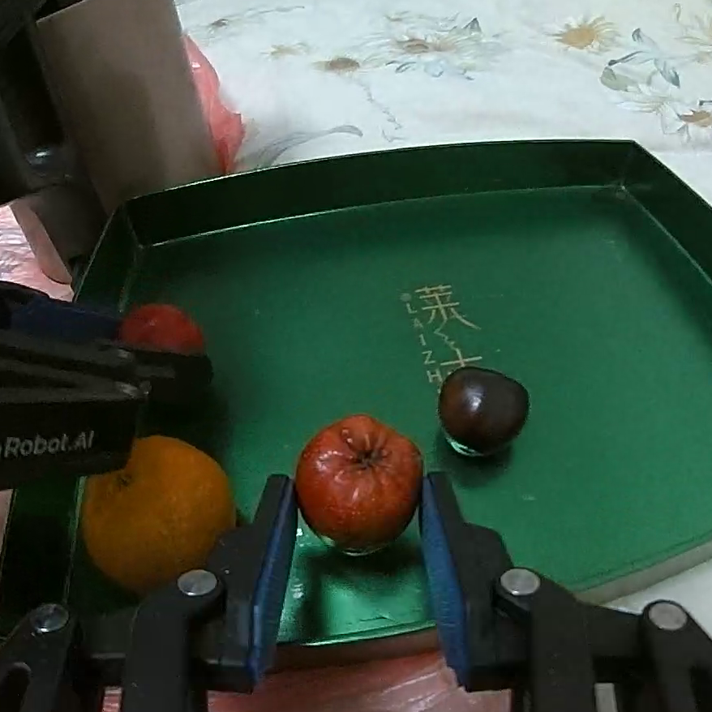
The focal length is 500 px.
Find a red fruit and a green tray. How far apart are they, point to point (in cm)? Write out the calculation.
Red fruit: at (359, 474), depth ≈ 10.8 cm
Green tray: at (692, 405), depth ≈ 16.1 cm
Offset across the image ≈ 12.9 cm
Depth offset = 16.1 − 10.8 = 5.3 cm
Total distance = √(offset across the image² + depth offset²) = √(12.9² + 5.3²) = 13.9 cm
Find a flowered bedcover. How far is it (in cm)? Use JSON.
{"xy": [652, 28], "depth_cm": 39.4}
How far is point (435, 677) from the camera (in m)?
0.112
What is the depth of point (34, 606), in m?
0.110
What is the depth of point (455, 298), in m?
0.207
